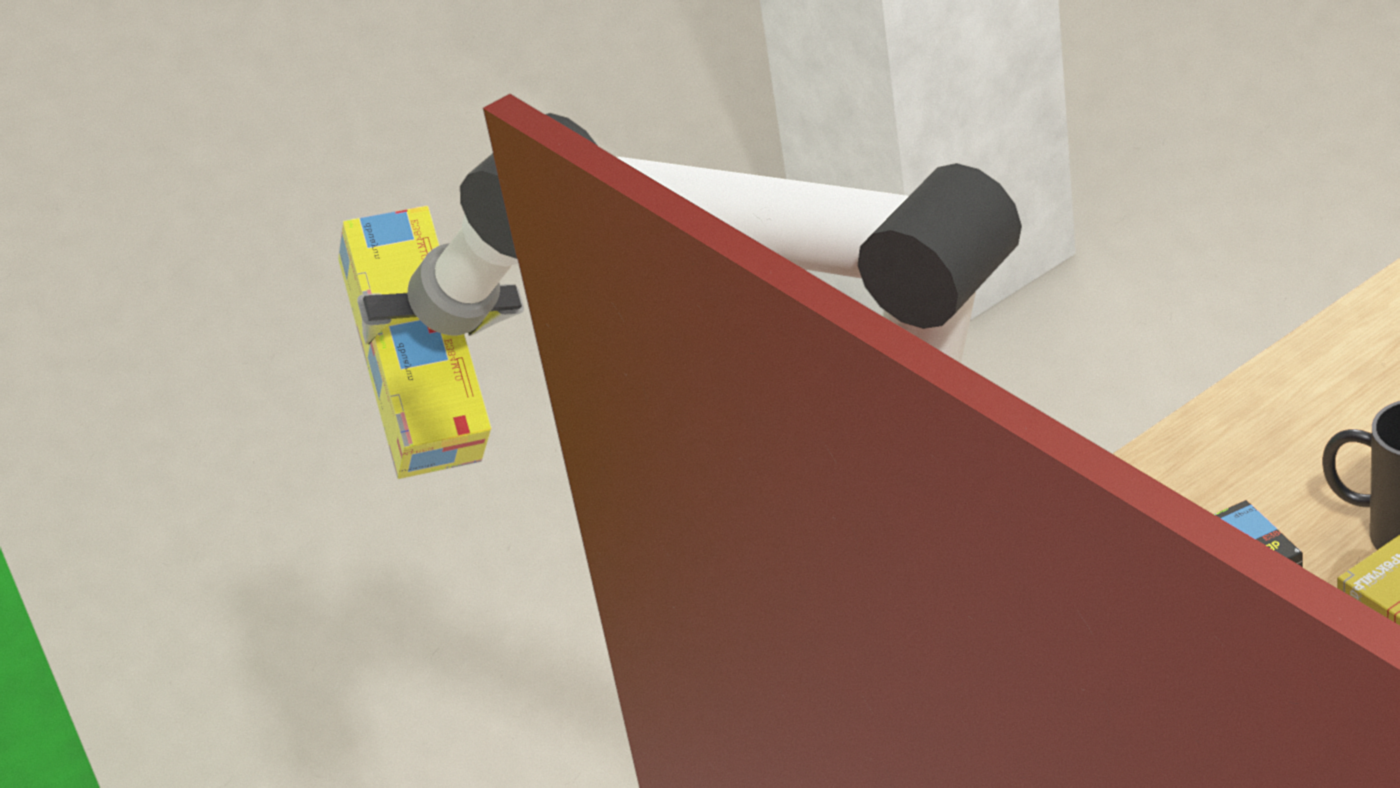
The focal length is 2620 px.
point [362, 379] / the mug at [1382, 473] distance: 2.06 meters
point [362, 379]/the box at [411, 352] farther from lens: point [362, 379]
measured depth of point [496, 301]: 1.99 meters
point [492, 253] z distance from camera: 1.90 meters
depth of the mug at [1382, 473]: 1.88 meters
point [1388, 526] or point [294, 199] farther away: point [294, 199]
